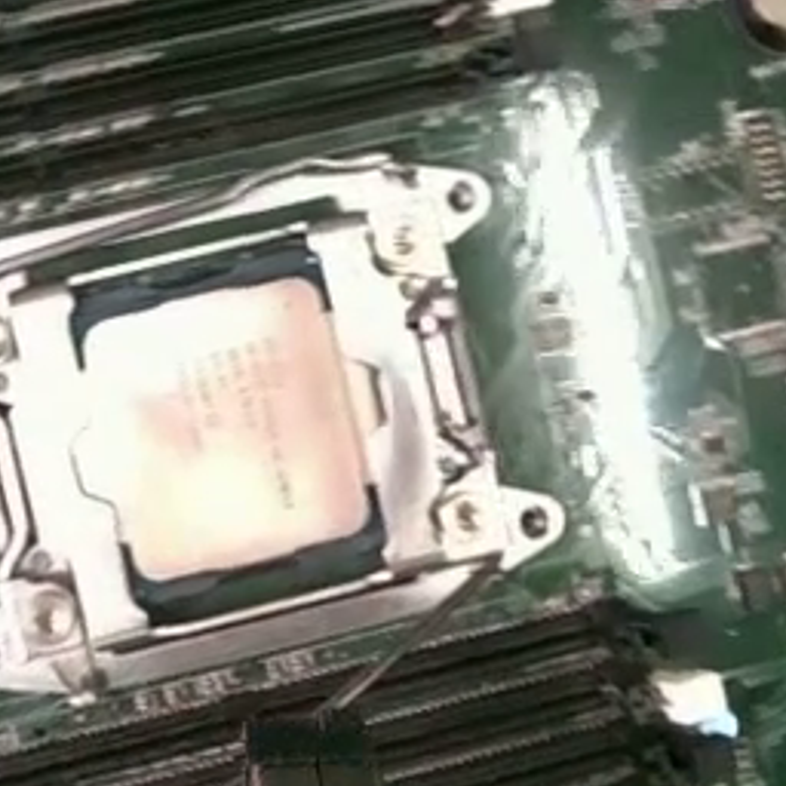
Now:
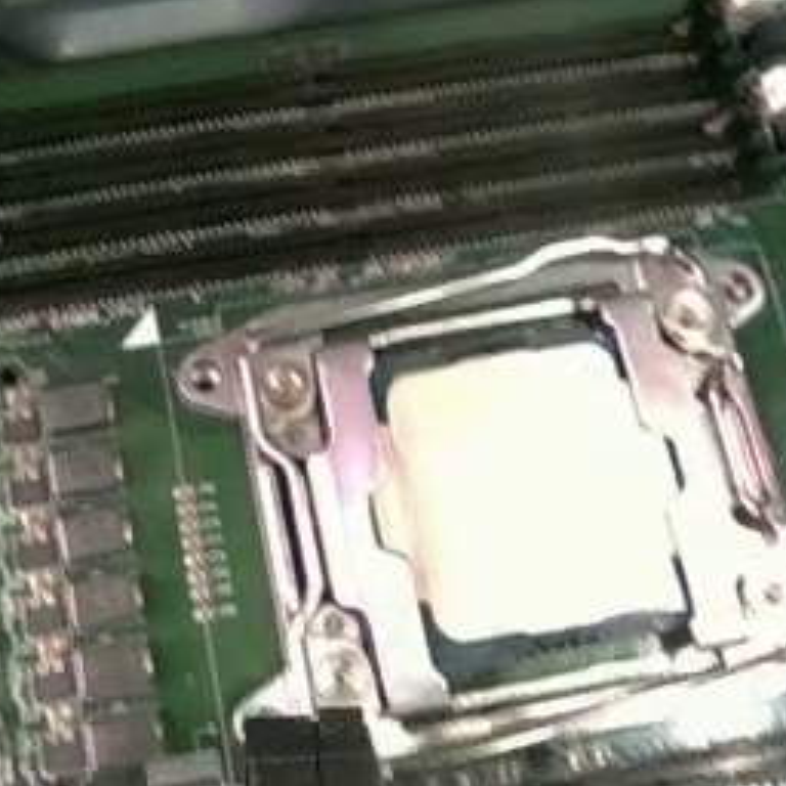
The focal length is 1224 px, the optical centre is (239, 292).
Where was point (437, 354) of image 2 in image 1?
[141, 291]
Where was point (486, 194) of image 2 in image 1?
[197, 108]
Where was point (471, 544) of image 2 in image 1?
[170, 488]
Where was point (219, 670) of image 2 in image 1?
out of view
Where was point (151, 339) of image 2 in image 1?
out of view
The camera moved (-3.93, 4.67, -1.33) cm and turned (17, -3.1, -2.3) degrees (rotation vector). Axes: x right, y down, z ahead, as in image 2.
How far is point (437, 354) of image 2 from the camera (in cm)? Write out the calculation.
In image 1: (141, 291)
Lens distortion: small
Corrected for the turn = (141, 291) rotated by (-17, 3.1, 2.3) degrees = (198, 662)
Parallax in y = 662 - 354 = 308 px
Pixels from centre = 662 - 292 = 370 px
Depth = (focal length * move down - pixels from centre * move ahead) / parallax = (1224 * 4.67 - 370 * (-1.33)) / 308 = (5716.08 - (-492.1)) / 308 = 6208.18 / 308 = 20.2 cm
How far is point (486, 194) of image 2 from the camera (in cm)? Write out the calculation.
In image 1: (197, 108)
Lens distortion: small
Corrected for the turn = (197, 108) rotated by (-17, 3.1, 2.3) degrees = (264, 474)
Parallax in y = 474 - 194 = 280 px
Pixels from centre = 474 - 292 = 182 px
Depth = (focal length * move down - pixels from centre * move ahead) / parallax = (1224 * 4.67 - 182 * (-1.33)) / 280 = (5716.08 - (-242.06)) / 280 = 5958.14 / 280 = 21.3 cm
